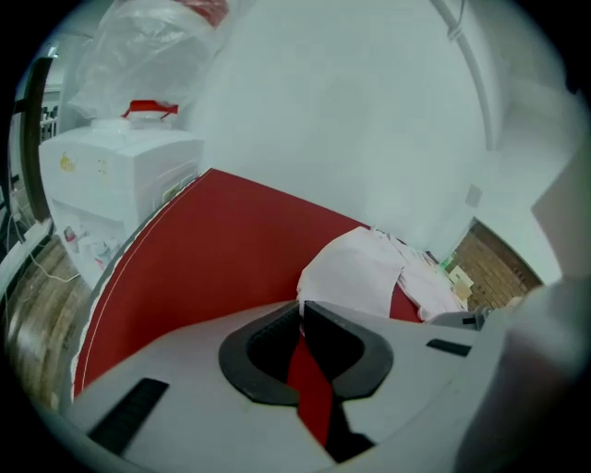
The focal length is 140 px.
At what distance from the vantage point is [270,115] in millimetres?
317

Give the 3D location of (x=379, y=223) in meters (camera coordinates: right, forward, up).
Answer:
(0.427, 0.691, 0.054)

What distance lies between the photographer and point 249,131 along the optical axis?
331 mm

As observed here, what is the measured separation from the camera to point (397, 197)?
2.040 feet

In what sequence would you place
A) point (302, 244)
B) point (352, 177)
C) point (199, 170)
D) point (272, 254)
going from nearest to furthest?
point (272, 254) → point (302, 244) → point (199, 170) → point (352, 177)

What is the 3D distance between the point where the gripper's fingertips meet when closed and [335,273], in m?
0.122

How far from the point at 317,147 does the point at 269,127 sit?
16.0cm

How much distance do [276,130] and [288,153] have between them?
0.254 ft

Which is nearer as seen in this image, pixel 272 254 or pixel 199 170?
pixel 272 254

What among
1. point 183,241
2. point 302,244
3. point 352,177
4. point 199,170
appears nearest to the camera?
point 183,241

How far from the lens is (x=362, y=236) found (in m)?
0.402

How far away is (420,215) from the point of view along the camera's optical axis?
0.774 metres

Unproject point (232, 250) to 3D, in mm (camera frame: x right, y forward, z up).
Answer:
(-84, 165, -22)

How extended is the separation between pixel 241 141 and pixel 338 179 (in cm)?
34.9

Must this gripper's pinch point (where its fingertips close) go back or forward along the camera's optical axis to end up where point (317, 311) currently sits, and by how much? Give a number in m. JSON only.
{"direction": "back", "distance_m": 0.025}

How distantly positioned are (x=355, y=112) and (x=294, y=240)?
0.466 m

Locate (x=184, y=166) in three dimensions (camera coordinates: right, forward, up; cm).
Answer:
(-24.4, 23.1, 14.1)

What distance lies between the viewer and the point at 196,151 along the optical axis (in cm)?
26.7

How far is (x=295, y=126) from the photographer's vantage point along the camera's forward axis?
1.154 feet

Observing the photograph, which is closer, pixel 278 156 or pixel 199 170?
pixel 199 170

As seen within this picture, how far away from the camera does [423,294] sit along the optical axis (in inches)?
11.39

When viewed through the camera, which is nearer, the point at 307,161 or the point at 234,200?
the point at 234,200

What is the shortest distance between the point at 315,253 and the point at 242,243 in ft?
0.418

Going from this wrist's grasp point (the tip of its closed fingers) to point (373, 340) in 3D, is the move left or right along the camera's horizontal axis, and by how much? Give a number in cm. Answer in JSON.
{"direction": "right", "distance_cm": 2.6}

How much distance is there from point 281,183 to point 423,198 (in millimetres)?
861

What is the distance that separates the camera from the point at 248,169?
39.2 centimetres

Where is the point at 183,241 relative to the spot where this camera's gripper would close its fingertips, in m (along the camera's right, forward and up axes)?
(-0.143, 0.026, 0.044)
